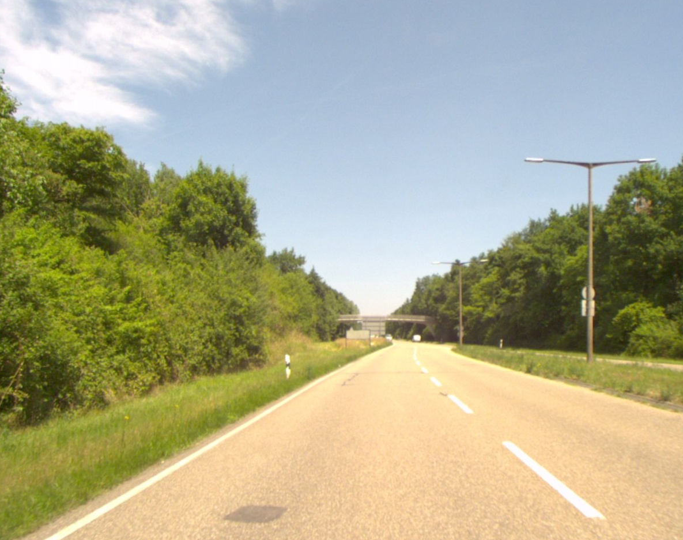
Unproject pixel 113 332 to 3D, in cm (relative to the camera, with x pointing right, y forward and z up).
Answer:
(-651, 1535, -187)

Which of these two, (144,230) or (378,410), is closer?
(378,410)

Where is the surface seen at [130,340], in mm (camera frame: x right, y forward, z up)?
(-6136, 15565, -2156)

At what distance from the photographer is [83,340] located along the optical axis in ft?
44.2

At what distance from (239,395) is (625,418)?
31.5ft

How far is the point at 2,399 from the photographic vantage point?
9.27 meters

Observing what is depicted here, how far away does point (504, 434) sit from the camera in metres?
8.30

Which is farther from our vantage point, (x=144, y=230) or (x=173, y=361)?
(x=144, y=230)

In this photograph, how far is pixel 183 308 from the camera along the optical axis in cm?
2004

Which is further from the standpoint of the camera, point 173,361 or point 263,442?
point 173,361

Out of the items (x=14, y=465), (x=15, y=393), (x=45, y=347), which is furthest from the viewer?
(x=45, y=347)

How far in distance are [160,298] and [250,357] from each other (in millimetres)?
7768

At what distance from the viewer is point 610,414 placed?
10089 mm

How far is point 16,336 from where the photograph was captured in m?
9.83

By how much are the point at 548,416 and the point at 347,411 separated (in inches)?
168

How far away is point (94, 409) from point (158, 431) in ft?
13.8

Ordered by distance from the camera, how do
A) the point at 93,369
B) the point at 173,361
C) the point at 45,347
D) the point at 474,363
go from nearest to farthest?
the point at 45,347 < the point at 93,369 < the point at 173,361 < the point at 474,363

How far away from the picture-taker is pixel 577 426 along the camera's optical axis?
8873 mm

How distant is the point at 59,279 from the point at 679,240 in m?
44.1

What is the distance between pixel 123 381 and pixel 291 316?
33679mm

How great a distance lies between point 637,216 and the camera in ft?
151

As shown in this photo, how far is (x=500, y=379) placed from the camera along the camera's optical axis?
18780 mm

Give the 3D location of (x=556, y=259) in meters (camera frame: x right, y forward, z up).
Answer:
(22.14, 53.26, 0.85)
